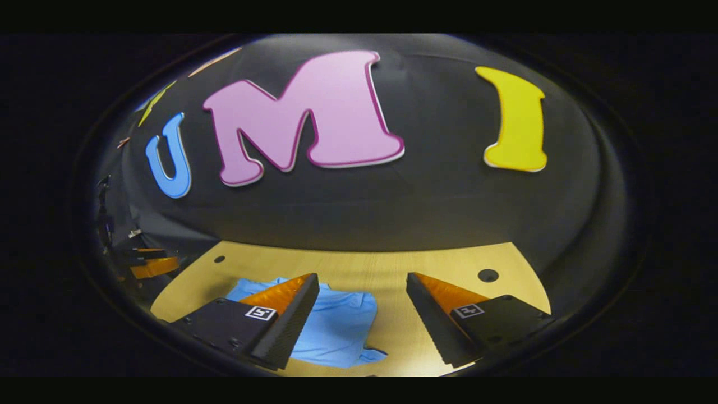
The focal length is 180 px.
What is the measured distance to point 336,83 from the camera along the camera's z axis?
226 mm

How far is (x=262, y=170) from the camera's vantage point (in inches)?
13.13

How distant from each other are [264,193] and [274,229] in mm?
143

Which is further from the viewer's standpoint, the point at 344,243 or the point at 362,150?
the point at 344,243

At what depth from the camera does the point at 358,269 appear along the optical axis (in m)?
0.491

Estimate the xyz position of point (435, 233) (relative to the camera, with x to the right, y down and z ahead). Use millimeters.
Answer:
(189, 76, 416)

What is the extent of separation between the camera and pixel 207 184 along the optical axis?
0.360m

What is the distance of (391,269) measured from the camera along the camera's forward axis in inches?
18.68

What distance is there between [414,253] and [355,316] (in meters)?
0.290

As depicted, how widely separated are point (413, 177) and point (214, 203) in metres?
0.547

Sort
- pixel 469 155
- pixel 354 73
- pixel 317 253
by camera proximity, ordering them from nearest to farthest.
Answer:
pixel 354 73, pixel 469 155, pixel 317 253

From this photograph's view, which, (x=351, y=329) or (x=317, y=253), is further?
(x=317, y=253)

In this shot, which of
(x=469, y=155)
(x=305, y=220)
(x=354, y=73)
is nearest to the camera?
(x=354, y=73)

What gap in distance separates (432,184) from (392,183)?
8.0 cm

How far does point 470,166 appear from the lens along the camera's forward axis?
291 mm

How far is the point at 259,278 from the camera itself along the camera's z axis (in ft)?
1.549

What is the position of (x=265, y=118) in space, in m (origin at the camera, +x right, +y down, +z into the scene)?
(-0.177, -0.188, 0.264)

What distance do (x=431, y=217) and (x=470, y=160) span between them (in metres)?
0.169

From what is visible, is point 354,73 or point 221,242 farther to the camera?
point 221,242

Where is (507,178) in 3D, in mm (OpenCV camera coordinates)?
(323, -70, 291)

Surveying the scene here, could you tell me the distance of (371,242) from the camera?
0.461 meters

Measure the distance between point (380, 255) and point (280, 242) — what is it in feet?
1.047

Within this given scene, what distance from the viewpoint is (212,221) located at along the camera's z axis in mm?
479
